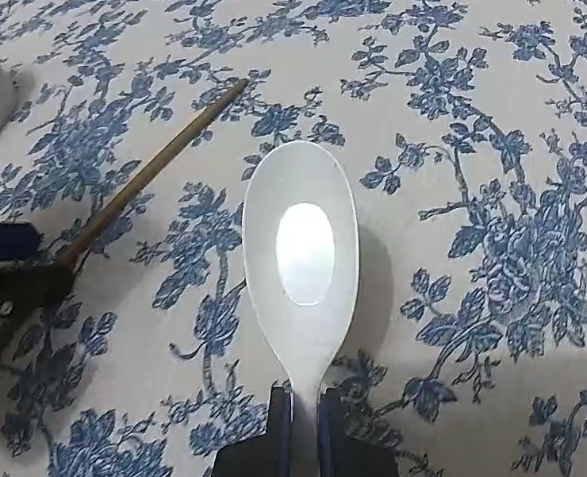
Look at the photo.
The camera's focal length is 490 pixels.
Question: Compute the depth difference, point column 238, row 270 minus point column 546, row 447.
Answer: Looks like 5.2 cm.

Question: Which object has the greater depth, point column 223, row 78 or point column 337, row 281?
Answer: Point column 223, row 78 is deeper.

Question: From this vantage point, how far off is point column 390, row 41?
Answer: The camera is 26.1 cm from point column 390, row 41.

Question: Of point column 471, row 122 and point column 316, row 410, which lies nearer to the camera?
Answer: Point column 316, row 410, I think.

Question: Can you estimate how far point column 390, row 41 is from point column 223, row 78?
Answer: Straight line: 9.6 cm.

